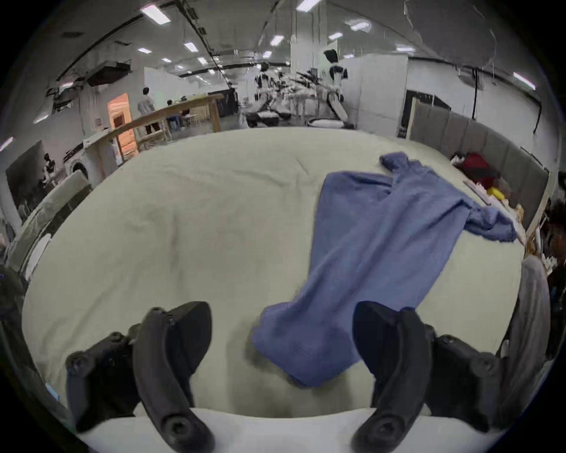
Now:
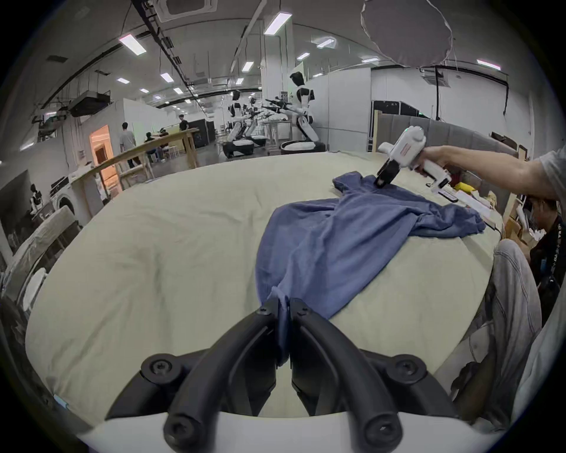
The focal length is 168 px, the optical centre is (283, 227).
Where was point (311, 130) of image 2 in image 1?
[341, 109]
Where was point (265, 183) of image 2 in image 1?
[305, 150]
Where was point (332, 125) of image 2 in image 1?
[362, 108]
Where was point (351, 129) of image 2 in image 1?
[382, 114]
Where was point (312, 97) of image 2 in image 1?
[345, 76]
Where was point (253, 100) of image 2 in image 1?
[281, 74]
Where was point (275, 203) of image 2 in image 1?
[324, 169]
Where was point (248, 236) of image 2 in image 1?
[298, 201]
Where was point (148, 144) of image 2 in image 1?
[170, 108]
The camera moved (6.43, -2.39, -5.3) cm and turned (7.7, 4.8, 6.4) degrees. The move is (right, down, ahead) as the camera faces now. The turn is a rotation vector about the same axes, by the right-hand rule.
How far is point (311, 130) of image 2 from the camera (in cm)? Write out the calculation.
In image 1: (341, 109)
Lens distortion: too large to triangulate
Depth ≈ 239.7 cm
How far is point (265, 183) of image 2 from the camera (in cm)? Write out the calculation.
In image 1: (305, 150)
Lens distortion: too large to triangulate
Depth ≈ 55.4 cm
